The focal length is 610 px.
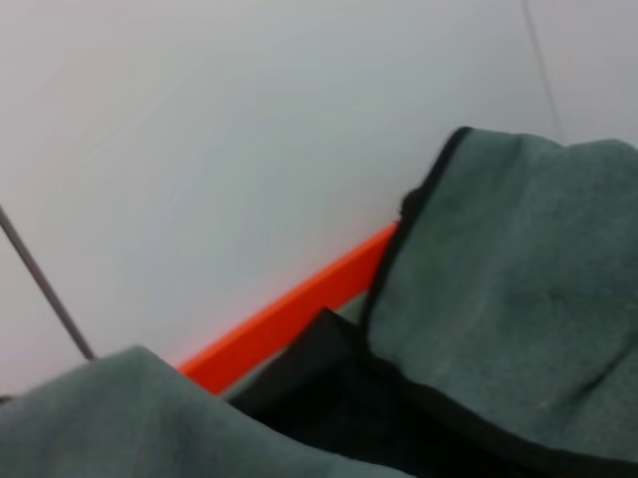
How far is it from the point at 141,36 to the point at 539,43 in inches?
12.23

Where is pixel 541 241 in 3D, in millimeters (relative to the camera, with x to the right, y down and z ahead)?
(99, 0, 264)

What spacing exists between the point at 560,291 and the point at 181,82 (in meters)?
0.205

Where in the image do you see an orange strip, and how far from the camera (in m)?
[300, 310], 0.350 m

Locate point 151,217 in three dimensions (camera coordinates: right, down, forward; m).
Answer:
(-0.081, -0.013, 0.307)

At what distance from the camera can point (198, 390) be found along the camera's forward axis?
26.7 centimetres

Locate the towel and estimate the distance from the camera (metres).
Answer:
(508, 299), 0.252 metres

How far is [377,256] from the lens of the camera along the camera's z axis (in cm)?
37.4

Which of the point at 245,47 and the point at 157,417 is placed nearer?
the point at 157,417

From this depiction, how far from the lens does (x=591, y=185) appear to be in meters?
0.273

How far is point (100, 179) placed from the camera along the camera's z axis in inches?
11.49

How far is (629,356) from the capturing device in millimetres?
223

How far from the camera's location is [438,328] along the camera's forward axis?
0.293 metres

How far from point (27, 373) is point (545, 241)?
24.0 cm

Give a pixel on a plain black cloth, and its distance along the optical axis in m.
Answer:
(329,399), 0.306 m

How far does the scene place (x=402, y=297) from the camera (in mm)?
331

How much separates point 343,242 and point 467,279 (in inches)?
3.92

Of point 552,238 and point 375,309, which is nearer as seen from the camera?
point 552,238

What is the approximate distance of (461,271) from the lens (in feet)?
0.994
